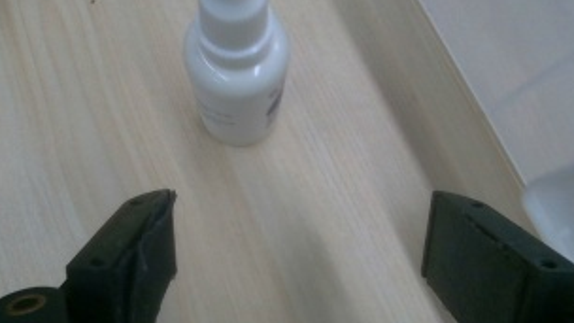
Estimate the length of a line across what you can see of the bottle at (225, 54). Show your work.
Physical span ≈ 3.0 cm
Opposite edges: (185, 54), (287, 54)
Span in pixels = 287 − 185 = 102 px
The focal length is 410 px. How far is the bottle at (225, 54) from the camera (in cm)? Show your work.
Distance from the camera = focal length × physical span ÷ span in pixels = 410 × 3.0 ÷ 102 = 12.1 cm
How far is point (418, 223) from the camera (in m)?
0.160
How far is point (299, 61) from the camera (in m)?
0.169
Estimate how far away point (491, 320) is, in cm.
7.8
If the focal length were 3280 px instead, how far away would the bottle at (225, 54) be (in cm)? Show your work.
Distance from the camera = focal length × physical span ÷ span in pixels = 3280 × 3.0 ÷ 102 = 96.5 cm
